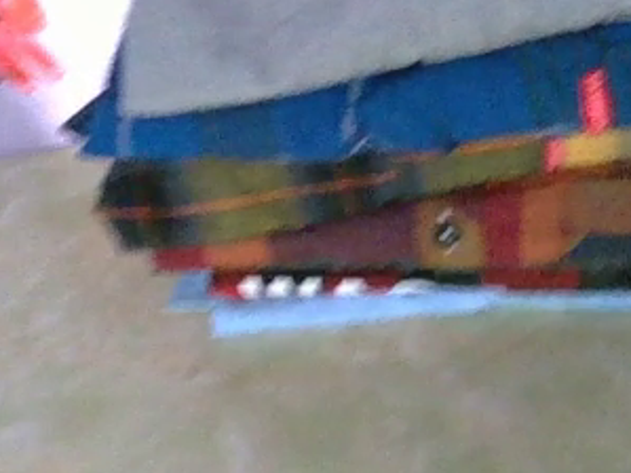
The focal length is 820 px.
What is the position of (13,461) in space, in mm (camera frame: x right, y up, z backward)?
(-152, -113, -414)

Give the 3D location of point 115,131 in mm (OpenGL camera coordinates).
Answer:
(-91, 47, -373)

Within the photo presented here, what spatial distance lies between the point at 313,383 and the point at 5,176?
32.2 cm

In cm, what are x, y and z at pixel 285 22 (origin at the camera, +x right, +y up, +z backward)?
(-1.1, 8.1, -31.1)

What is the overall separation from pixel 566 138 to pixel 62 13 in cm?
36.7

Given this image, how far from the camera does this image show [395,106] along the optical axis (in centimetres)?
32.4

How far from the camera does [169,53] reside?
1.061 ft

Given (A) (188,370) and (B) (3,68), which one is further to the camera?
(B) (3,68)

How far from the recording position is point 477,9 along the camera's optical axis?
29.0 cm

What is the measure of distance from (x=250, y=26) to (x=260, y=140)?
0.171ft

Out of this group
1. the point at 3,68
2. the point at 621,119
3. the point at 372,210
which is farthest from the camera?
the point at 3,68

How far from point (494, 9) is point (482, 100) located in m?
0.04

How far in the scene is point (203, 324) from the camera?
45.4cm

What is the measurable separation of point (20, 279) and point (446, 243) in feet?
0.94

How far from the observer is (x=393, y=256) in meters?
0.38

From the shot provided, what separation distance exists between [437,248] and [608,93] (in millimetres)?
103

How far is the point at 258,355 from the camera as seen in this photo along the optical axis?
0.43 meters

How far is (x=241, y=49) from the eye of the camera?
31.7 centimetres

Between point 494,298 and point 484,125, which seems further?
point 494,298

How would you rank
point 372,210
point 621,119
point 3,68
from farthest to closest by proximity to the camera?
point 3,68 → point 372,210 → point 621,119

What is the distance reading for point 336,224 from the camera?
0.38 meters

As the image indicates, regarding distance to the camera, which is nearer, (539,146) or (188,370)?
(539,146)

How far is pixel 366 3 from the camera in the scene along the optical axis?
300 mm
